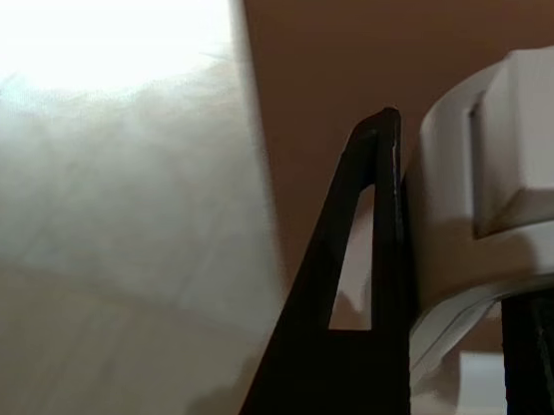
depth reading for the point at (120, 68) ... 1.6 m
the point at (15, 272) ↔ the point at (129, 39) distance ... 0.7 m
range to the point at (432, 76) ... 0.5 m
